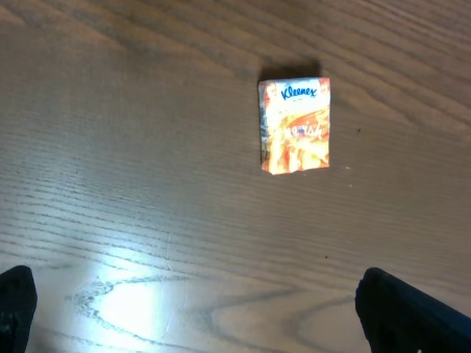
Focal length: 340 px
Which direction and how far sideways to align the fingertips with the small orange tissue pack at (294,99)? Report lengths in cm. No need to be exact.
Best guess: 8cm right.

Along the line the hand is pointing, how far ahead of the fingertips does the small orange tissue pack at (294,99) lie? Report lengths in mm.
Close to 187mm.

